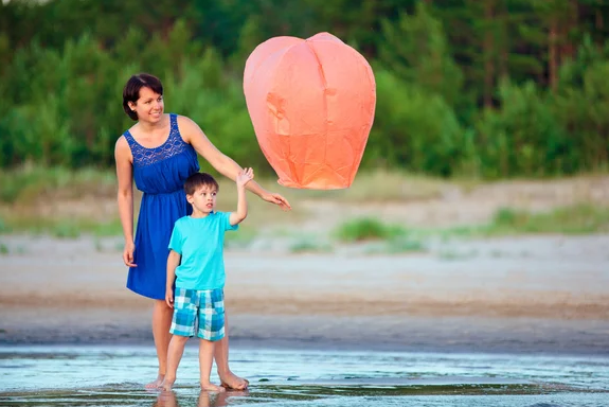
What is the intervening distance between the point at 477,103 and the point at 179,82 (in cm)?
1487

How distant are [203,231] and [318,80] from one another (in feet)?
3.06

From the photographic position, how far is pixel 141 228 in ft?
43.0

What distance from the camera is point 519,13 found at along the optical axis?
229 ft

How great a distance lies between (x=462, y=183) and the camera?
45.3 m

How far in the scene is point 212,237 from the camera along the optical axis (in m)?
12.4

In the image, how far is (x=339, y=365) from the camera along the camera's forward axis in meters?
15.6

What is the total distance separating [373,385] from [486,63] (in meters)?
58.2

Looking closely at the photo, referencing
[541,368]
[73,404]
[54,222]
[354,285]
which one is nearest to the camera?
[73,404]

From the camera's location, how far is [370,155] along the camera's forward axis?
162 feet

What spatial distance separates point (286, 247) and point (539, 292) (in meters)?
8.45

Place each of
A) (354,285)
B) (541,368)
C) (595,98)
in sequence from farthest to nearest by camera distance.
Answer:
(595,98) → (354,285) → (541,368)

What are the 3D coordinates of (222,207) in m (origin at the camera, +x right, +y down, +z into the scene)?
(-1.32, 0.06, 40.81)

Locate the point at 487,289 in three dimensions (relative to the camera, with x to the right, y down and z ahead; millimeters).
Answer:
(1754, 826, 24203)

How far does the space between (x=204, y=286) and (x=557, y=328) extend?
7.33m

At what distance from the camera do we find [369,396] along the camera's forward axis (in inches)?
499

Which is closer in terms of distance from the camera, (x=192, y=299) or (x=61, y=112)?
(x=192, y=299)

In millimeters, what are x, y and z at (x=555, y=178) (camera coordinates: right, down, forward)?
(4625, -459, 46592)

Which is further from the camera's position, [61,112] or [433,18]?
[433,18]

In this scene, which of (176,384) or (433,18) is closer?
(176,384)

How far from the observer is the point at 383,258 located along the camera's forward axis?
29672 millimetres

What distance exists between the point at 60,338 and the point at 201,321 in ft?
20.0

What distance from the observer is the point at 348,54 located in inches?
501
